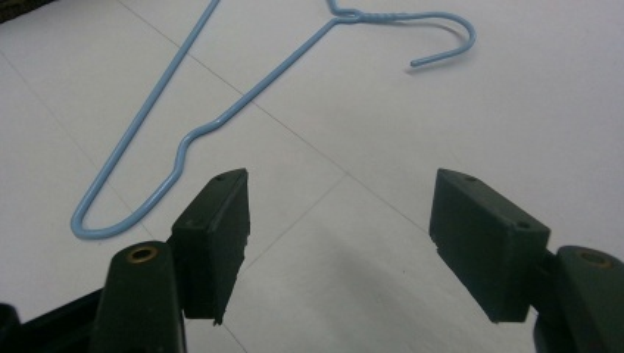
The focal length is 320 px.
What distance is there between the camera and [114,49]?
0.230m

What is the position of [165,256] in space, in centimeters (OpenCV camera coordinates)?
(-3.0, 1.6, 6.5)

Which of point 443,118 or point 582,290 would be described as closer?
point 582,290

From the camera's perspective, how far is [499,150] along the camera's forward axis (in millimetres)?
176

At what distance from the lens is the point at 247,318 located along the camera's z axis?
0.437 ft

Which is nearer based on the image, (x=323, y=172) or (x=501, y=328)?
(x=501, y=328)

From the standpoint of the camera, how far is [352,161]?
6.86 inches

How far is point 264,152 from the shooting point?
0.585ft

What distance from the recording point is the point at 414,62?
0.684 ft

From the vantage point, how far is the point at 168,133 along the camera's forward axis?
187 mm

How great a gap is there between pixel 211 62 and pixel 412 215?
0.166 meters

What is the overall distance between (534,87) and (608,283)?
184 millimetres

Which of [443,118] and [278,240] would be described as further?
[443,118]

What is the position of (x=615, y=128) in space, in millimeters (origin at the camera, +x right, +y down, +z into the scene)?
(175, -28, 182)

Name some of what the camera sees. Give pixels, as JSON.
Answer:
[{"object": "table hanger", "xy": [221, 116]}]

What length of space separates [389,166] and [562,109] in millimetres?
116

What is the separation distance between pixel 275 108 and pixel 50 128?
136 millimetres

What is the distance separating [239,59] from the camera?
0.220 metres
